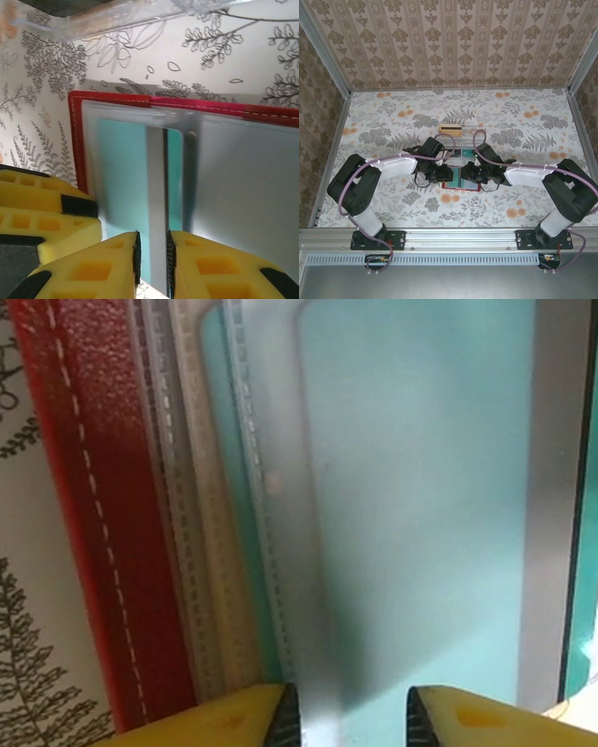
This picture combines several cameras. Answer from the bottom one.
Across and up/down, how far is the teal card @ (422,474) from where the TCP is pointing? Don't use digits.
one centimetre right / three centimetres up

